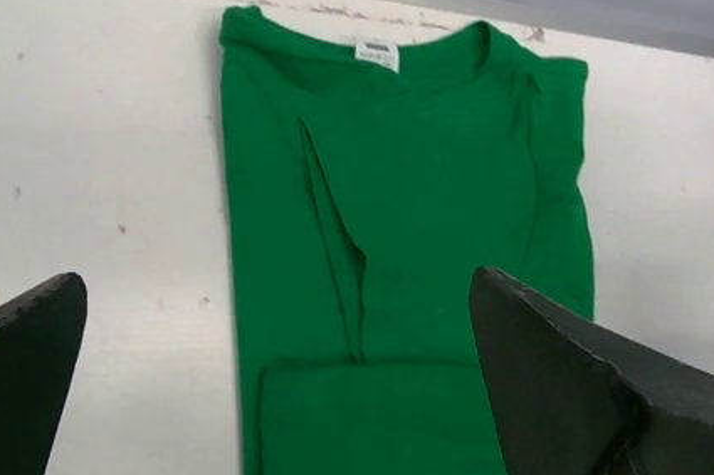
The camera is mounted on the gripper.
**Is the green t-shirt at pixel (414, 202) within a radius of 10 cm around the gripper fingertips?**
No

